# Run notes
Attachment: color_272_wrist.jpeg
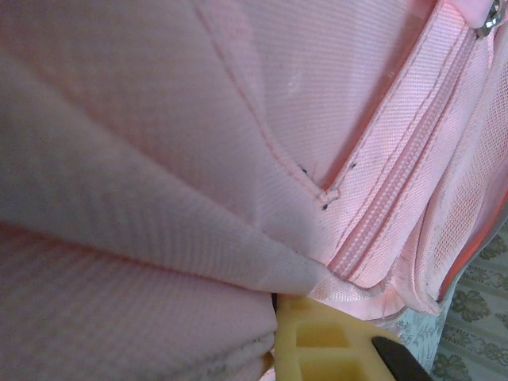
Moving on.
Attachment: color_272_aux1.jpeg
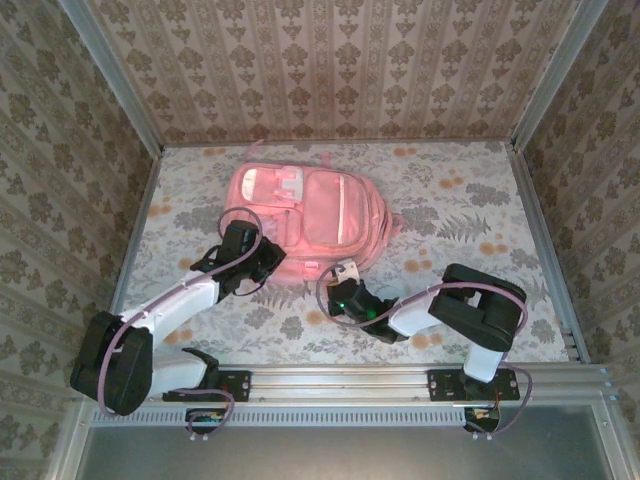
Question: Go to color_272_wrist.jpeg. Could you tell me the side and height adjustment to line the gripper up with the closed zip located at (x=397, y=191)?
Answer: right 47 millimeters, then up 25 millimeters

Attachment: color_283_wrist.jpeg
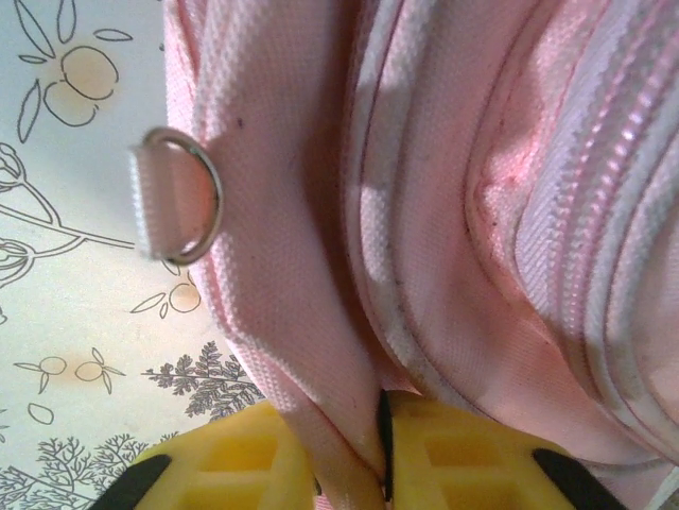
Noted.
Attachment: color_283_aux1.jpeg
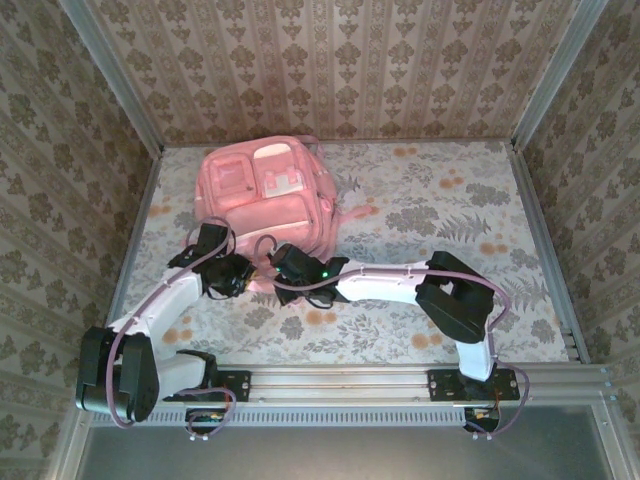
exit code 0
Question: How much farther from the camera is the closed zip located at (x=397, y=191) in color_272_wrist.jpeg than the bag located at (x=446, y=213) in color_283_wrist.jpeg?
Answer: 21 millimeters

